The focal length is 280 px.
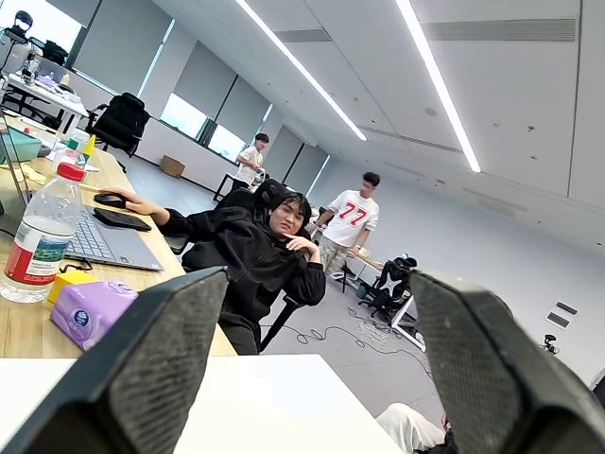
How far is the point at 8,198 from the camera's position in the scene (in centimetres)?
62.9

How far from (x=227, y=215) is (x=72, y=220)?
84.2 cm

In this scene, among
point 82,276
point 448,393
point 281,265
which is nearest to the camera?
point 448,393

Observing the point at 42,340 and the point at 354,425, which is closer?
the point at 42,340

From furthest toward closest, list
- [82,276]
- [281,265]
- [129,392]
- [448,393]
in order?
1. [281,265]
2. [82,276]
3. [448,393]
4. [129,392]

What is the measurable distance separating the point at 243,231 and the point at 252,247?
0.257 feet

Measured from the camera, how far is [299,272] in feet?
3.984

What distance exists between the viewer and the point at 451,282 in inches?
2.97

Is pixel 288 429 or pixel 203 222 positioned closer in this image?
pixel 288 429

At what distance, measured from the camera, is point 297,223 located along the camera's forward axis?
1.296 m

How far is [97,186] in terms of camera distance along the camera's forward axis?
3.214ft

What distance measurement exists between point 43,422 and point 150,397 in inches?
0.75

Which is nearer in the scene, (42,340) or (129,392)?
(129,392)

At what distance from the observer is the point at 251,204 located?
136.4 cm

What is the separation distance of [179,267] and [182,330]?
783mm

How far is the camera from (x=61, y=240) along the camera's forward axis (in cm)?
43.8

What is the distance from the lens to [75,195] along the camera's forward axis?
0.435 meters

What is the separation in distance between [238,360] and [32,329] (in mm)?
307

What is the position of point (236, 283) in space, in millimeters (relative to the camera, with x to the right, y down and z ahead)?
(-295, 133, 1117)

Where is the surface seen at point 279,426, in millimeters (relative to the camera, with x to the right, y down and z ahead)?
(-53, 284, 461)

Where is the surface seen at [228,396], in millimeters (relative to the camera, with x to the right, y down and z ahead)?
(-133, 234, 455)

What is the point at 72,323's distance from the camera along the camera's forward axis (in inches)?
16.23

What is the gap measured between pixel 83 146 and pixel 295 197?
30.48 inches
